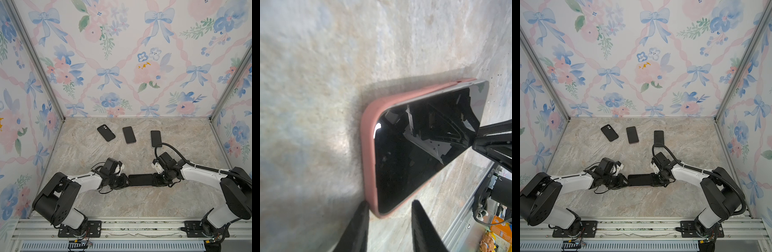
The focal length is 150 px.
The horizontal offset in the image from the tool tip to the black arm housing located at (491, 177) is 26.2 cm to the right.
Depth-wise, along the approach, the black arm housing located at (491, 177) lies in front of the fingers by 21.6 cm.
